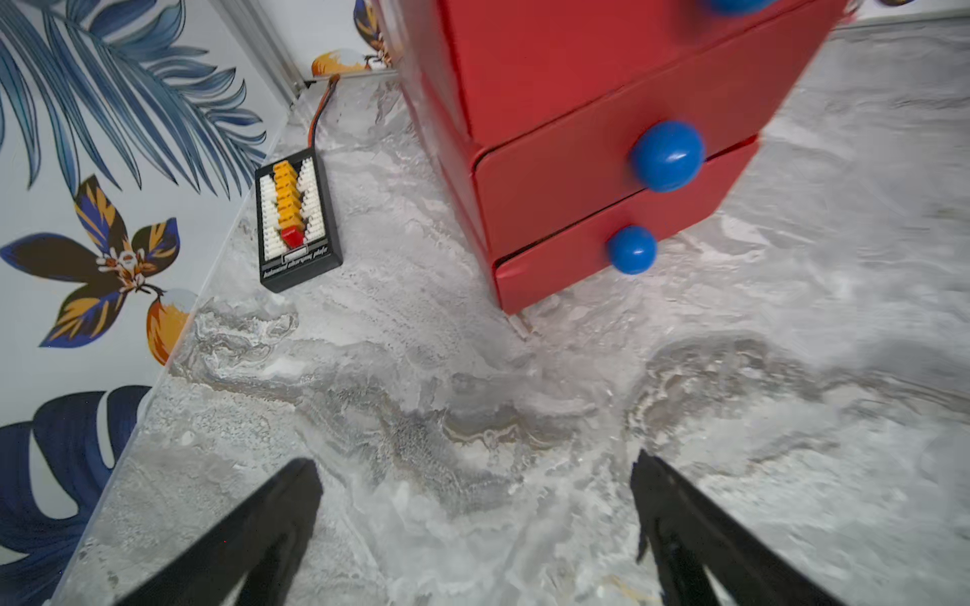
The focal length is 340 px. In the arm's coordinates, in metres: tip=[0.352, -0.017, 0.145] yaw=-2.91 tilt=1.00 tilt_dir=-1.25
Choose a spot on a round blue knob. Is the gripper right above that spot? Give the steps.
Round blue knob: at (667, 155)
Where the gripper would land: (507, 489)
Error right in the picture ≈ 0.087 m
Error up in the picture ≈ 0.123 m
Picture right, in the arm's axes = (cos(yaw), sin(yaw)) = (cos(-2.91), sin(-2.91)) = (-0.973, -0.230)
Picture up, in the arm's axes = (-sin(yaw), cos(yaw)) = (0.230, -0.973)
Move = error right × picture right + error up × picture up = 0.087 × (-0.973, -0.230) + 0.123 × (0.230, -0.973) = (-0.056, -0.140) m
Target = tip + move = (0.352, -0.017) + (-0.056, -0.140) = (0.296, -0.157) m
Distance to move = √((-0.056)² + (-0.140)²) = 0.151 m
Lined up (within 0.02 m)? 0.151 ≥ 0.02, so no
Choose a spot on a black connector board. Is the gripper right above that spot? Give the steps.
Black connector board: at (297, 217)
Where the gripper would land: (507, 489)
Error right in the picture ≈ -0.186 m
Error up in the picture ≈ 0.209 m
Picture right, in the arm's axes = (cos(yaw), sin(yaw)) = (cos(-2.91), sin(-2.91)) = (-0.973, -0.230)
Picture up, in the arm's axes = (-sin(yaw), cos(yaw)) = (0.230, -0.973)
Move = error right × picture right + error up × picture up = -0.186 × (-0.973, -0.230) + 0.209 × (0.230, -0.973) = (0.229, -0.161) m
Target = tip + move = (0.352, -0.017) + (0.229, -0.161) = (0.581, -0.178) m
Distance to move = √(0.229² + (-0.161)²) = 0.280 m
Lined up (within 0.02 m)? 0.280 ≥ 0.02, so no
